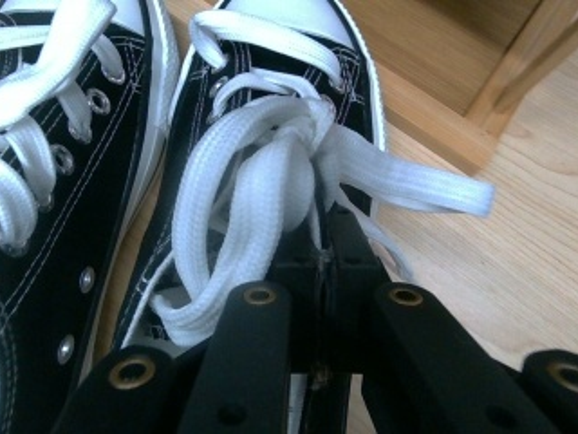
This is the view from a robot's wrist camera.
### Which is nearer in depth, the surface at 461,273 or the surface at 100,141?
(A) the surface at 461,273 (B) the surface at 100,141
B

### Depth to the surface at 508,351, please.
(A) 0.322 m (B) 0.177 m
B

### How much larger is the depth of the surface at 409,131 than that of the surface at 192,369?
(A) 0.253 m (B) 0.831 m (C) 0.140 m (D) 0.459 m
C

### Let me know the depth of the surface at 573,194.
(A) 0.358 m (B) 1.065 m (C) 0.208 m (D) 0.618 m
C

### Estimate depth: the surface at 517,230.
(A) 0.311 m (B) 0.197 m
B

